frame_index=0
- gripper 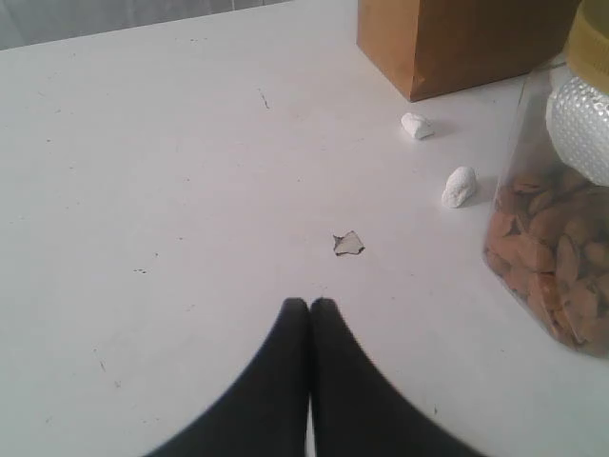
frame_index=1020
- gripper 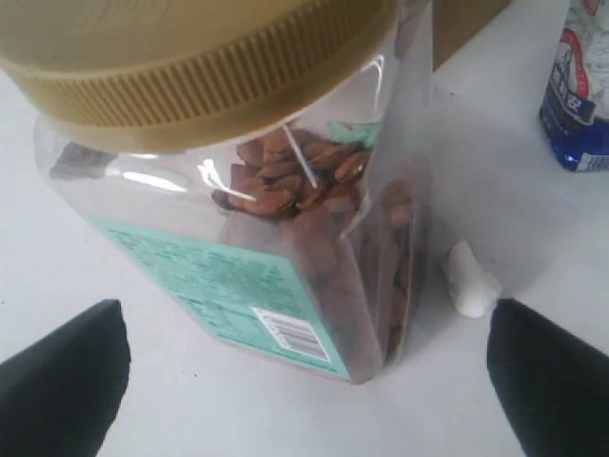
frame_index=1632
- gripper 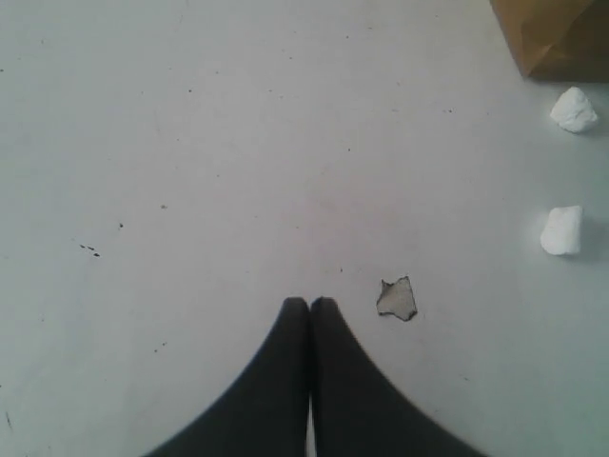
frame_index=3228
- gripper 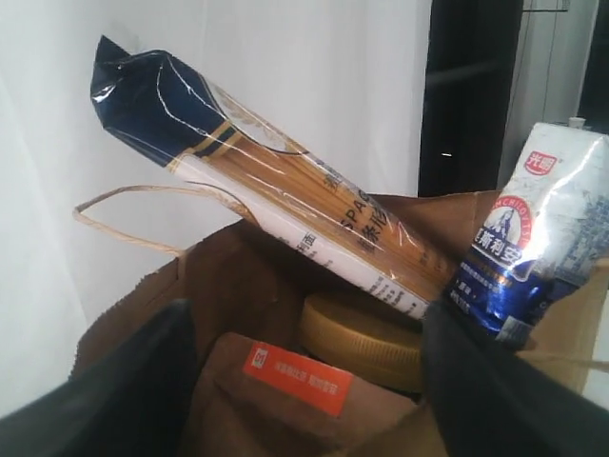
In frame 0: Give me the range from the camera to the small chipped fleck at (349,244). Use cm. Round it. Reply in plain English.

That's 32 cm.

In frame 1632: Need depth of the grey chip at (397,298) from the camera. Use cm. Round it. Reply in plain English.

22 cm from the camera.

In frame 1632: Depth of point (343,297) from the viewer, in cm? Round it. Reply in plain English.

Looks like 22 cm.

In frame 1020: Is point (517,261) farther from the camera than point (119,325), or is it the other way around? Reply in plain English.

Point (517,261) is the more distant one.

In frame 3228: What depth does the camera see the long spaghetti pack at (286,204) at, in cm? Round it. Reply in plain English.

Around 22 cm.

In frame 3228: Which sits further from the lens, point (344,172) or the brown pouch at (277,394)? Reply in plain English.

Point (344,172) lies farther out.

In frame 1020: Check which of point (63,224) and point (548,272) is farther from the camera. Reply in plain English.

Farther: point (63,224)

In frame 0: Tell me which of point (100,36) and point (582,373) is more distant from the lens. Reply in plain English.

The farther one is point (100,36).

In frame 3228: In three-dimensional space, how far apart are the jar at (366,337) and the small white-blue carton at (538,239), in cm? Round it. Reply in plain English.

approx 9 cm

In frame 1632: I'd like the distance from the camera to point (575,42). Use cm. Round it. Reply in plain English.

Somewhere near 28 cm.

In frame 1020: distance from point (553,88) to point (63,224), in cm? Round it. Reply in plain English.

Best guess: 28 cm.

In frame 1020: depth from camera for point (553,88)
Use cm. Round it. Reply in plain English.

It's roughly 22 cm from the lens.

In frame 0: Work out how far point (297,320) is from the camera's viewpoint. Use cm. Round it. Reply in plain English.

Somewhere near 10 cm.

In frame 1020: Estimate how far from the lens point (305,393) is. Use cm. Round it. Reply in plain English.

Maybe 20 cm.

